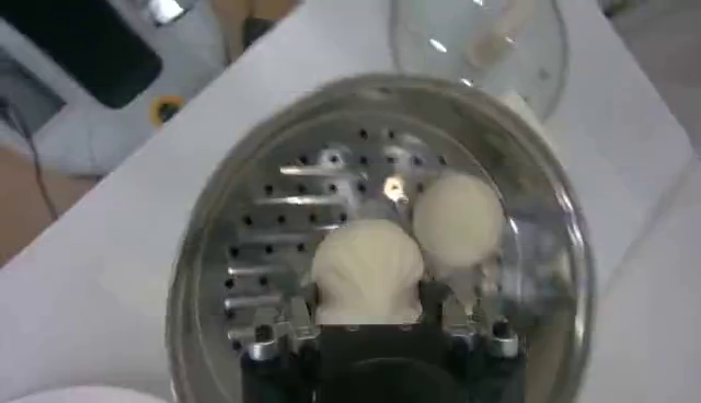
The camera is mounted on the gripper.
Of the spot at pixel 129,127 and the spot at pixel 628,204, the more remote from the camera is the spot at pixel 129,127.
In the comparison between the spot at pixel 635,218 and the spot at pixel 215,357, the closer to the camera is the spot at pixel 215,357.
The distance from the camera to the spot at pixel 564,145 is 21.1 inches.
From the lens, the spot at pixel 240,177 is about 10.2 inches away.
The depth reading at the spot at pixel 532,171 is 10.8 inches.
